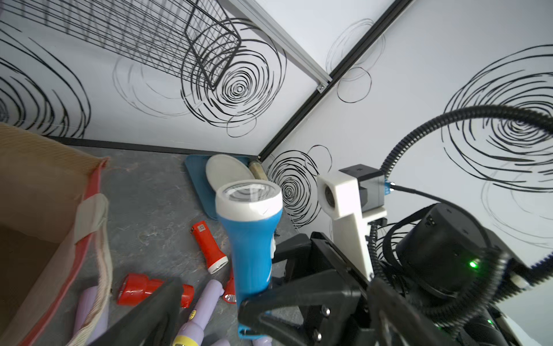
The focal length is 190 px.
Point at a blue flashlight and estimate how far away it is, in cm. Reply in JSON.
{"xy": [248, 201], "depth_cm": 12.2}
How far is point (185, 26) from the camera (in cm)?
39.2
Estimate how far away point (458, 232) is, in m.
0.155
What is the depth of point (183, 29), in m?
0.396
